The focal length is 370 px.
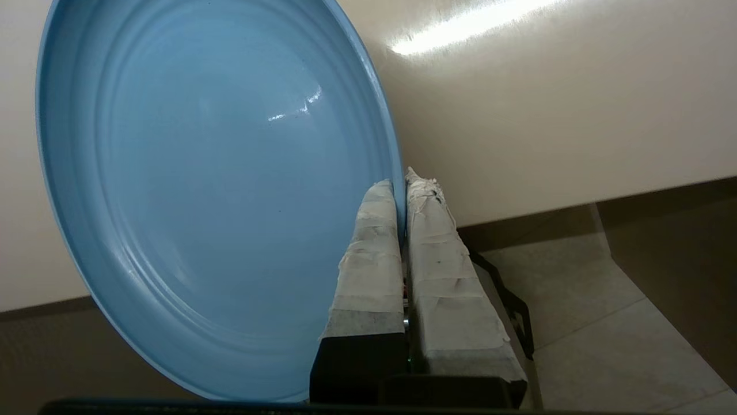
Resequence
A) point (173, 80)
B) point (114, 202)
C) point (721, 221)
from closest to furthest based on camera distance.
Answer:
1. point (173, 80)
2. point (114, 202)
3. point (721, 221)

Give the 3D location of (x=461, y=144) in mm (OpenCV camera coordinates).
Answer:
(53, -38, 214)

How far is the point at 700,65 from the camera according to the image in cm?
17.5

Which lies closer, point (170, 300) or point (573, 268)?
point (170, 300)

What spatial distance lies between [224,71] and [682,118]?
8.61 inches

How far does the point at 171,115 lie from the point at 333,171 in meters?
0.084

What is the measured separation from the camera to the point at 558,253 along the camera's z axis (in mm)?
1083

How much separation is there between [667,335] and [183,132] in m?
1.336

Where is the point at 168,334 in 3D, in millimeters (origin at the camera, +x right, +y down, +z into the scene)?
(-98, 61, 179)

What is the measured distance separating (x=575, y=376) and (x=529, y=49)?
125.9 cm

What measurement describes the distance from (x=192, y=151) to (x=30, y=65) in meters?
0.237

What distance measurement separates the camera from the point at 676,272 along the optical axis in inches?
22.78

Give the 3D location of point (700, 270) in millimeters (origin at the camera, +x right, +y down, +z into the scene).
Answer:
(442, 82, 488)

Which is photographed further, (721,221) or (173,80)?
(721,221)

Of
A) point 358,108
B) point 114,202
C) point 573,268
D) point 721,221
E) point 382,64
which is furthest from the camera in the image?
point 573,268

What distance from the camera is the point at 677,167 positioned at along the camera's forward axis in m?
0.187

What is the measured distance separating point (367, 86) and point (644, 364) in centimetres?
134.4

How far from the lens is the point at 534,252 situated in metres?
1.103

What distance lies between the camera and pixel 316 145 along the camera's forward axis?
0.495ft

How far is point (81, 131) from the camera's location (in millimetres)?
176

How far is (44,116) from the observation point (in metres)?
0.165

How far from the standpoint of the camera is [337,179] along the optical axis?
0.494 feet
